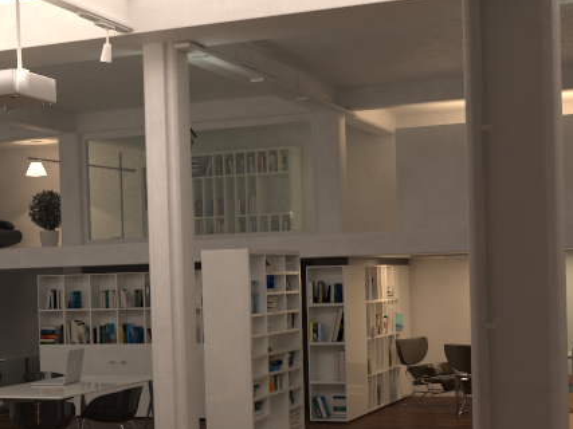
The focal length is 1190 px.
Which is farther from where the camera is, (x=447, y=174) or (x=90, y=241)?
(x=90, y=241)

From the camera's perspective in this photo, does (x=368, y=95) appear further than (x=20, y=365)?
No

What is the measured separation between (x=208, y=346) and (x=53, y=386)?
7.87ft

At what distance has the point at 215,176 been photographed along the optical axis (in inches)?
798

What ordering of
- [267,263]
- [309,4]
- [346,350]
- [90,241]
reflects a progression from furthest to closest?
1. [90,241]
2. [346,350]
3. [267,263]
4. [309,4]

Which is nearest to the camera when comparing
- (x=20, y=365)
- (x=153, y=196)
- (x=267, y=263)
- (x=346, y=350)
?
(x=153, y=196)

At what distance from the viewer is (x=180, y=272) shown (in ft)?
43.7

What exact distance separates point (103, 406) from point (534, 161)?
385 inches

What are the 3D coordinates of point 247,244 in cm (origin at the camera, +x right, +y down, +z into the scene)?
(-62, 48, 1889)

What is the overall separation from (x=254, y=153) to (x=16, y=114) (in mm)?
3975

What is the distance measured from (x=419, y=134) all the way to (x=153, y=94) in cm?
712

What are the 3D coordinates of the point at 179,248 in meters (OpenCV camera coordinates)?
(-1.21, 0.38, 13.33)

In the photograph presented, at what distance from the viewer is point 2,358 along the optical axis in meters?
22.2

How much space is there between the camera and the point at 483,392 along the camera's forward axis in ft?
19.1

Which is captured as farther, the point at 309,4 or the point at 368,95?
the point at 368,95

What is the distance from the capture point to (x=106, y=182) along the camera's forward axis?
21.0 meters

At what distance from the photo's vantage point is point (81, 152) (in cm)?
2106

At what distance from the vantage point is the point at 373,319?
20415mm

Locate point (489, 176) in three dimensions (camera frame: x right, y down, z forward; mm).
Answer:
(964, -178, 5864)

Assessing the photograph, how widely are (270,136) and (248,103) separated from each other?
0.64 metres

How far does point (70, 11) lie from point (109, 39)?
1.34 meters

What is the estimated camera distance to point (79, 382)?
1629cm

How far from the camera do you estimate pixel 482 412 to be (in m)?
5.82
